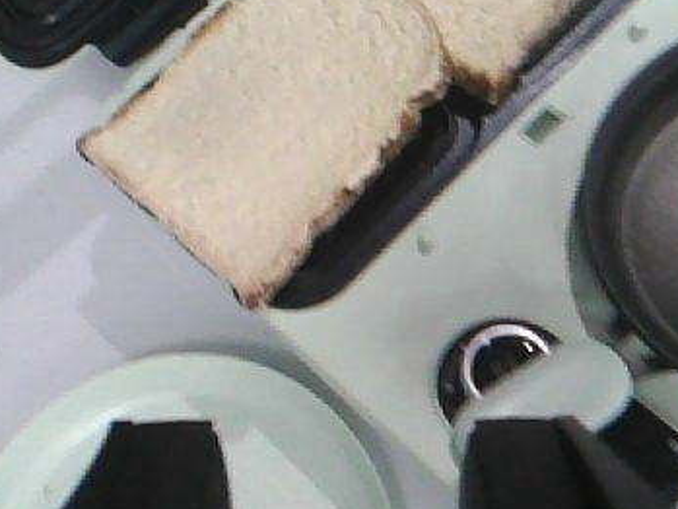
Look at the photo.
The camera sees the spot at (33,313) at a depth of 458 mm.
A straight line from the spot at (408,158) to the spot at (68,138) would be 197 mm long.
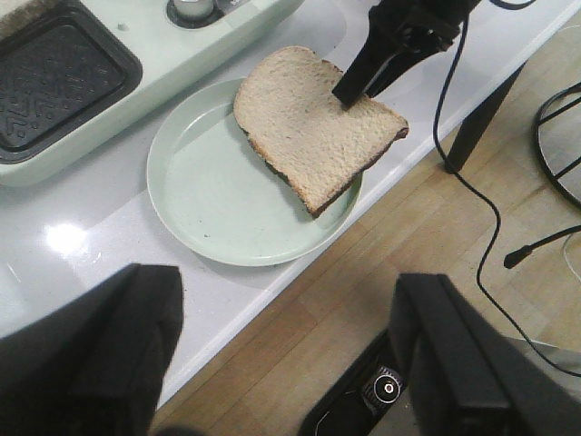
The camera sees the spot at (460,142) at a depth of 1144 mm.
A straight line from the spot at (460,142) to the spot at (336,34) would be 772 mm long.
